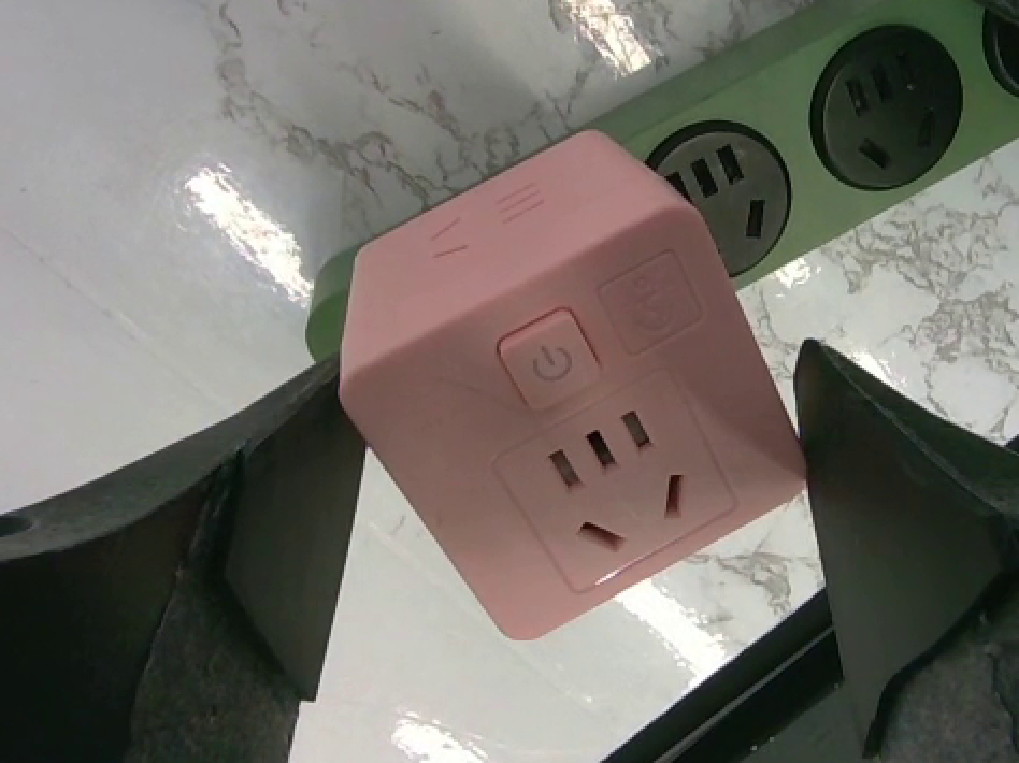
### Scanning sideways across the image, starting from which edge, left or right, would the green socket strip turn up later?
Left

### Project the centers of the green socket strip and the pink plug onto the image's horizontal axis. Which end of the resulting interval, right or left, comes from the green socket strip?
Right

